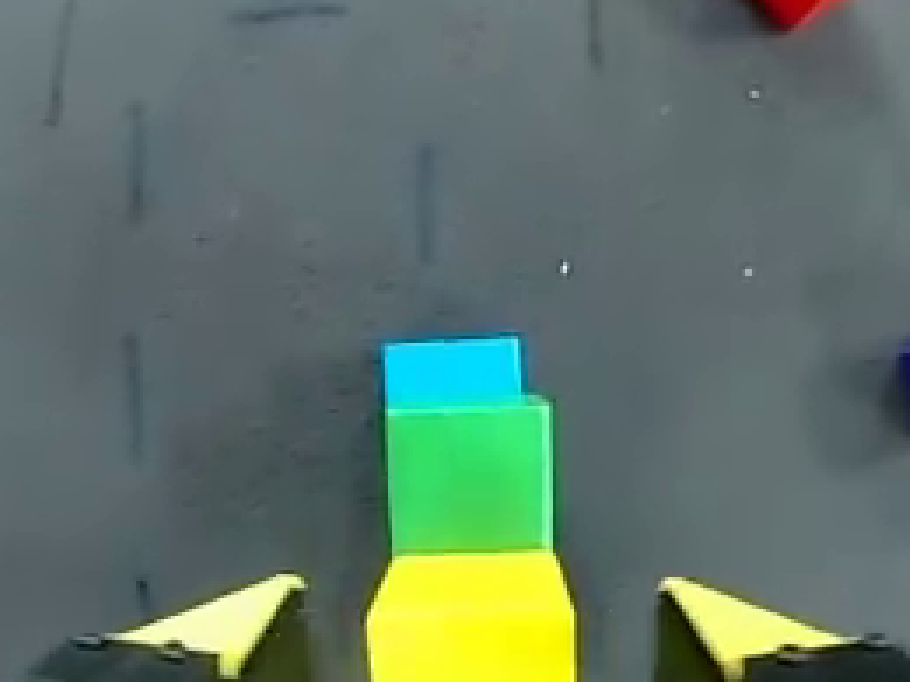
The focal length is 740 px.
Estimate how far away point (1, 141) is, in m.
0.194
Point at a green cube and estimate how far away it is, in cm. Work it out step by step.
Pixel: (470, 470)
Endpoints: (391, 479), (552, 474)
Span in the image = sqrt((552 - 391)**2 + (479 - 474)**2) = 161 px
Actual span ~ 2.9 cm
Distance from the camera = focal length * actual span / span in the image = 740 * 2.9 / 161 = 13.3 cm
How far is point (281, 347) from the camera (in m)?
0.190
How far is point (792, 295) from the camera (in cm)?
18.8
